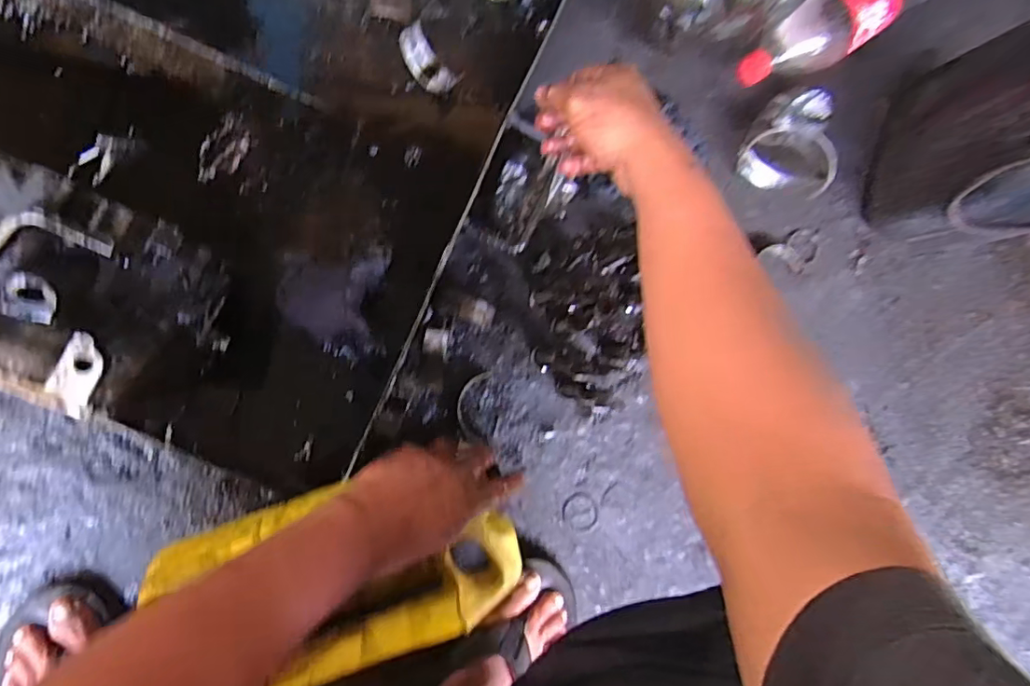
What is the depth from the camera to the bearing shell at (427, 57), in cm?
57.7
